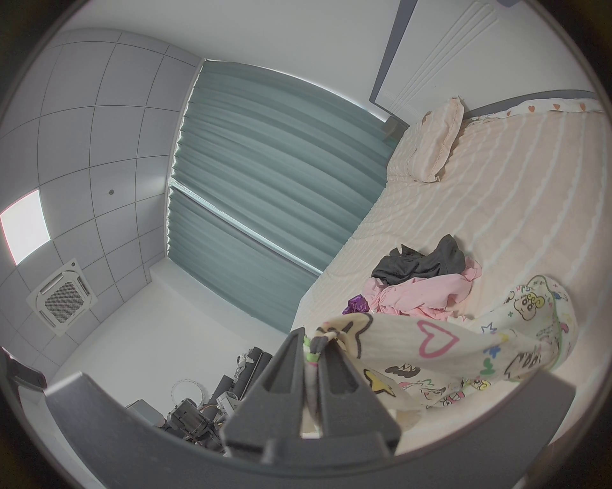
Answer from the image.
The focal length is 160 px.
Please determine whether the point at column 178, row 130 is closer to the camera than the point at column 398, row 295.
Answer:
no
Please determine whether the point at column 400, row 123 is closer to the camera than the point at column 198, row 135.
Answer:
yes
Please determine whether the point at column 238, row 329 is closer to the camera than the point at column 309, row 243.
Answer:
no
